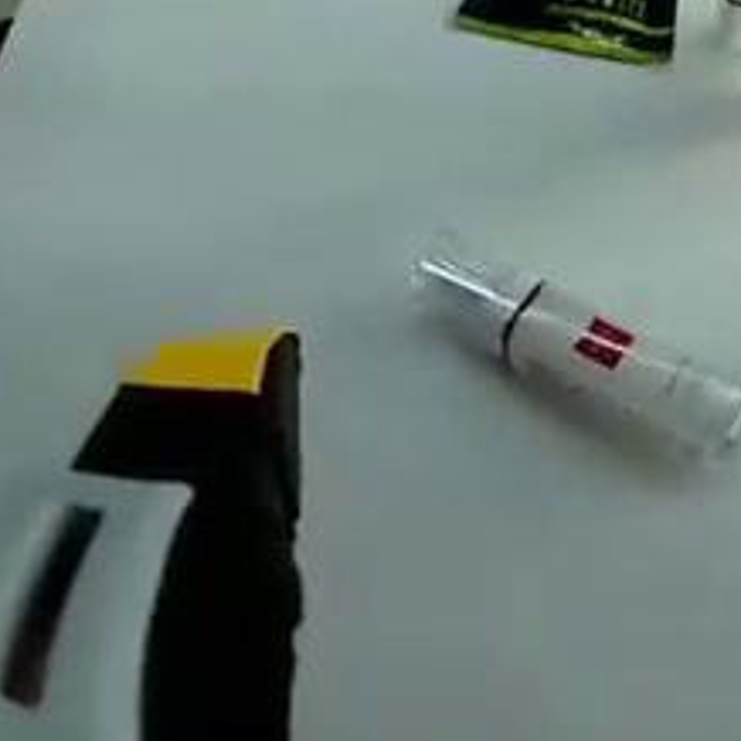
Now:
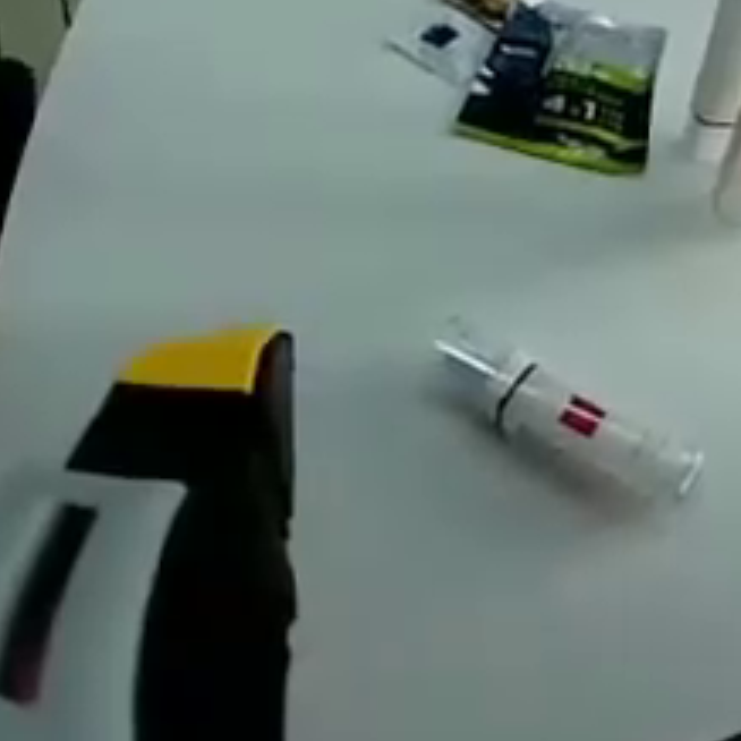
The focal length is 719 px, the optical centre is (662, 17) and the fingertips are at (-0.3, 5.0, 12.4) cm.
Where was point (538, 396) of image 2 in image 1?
[549, 321]
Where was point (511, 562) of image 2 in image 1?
[531, 523]
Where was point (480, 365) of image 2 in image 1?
[477, 287]
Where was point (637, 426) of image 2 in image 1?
[672, 353]
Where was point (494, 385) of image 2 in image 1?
[495, 311]
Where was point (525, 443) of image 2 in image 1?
[539, 381]
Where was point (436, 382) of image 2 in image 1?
[437, 312]
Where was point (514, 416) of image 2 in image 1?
[523, 347]
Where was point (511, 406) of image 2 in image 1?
[517, 335]
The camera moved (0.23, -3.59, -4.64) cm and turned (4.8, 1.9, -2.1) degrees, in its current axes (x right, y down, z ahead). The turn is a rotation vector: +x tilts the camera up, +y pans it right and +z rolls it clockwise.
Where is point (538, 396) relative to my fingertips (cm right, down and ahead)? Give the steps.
In image 1: (549, 321)
Lens distortion: too large to triangulate
Depth by eye ≈ 25.8 cm
Right of the camera ≈ -5.0 cm
Down from the camera ≈ 15.3 cm
Offset = (right, down, depth) - fingertips = (-5.0, 15.3, 25.8) - (-0.3, 5.0, 12.4) = (-4.7, 10.3, 13.4) cm
Between the fingers? no
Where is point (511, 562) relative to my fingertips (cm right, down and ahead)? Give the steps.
In image 1: (531, 523)
Lens distortion: too large to triangulate
Depth by eye ≈ 21.5 cm
Right of the camera ≈ -5.8 cm
Down from the camera ≈ 21.1 cm
Offset = (right, down, depth) - fingertips = (-5.8, 21.1, 21.5) - (-0.3, 5.0, 12.4) = (-5.5, 16.1, 9.1) cm
Between the fingers? no
